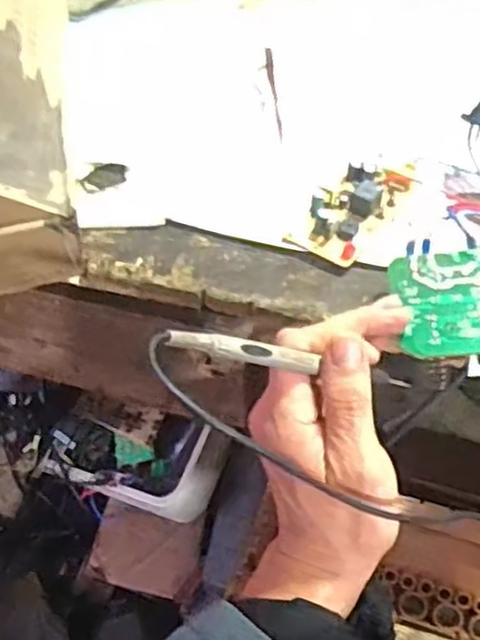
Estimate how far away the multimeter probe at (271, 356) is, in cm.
32.9
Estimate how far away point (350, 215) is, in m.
0.446
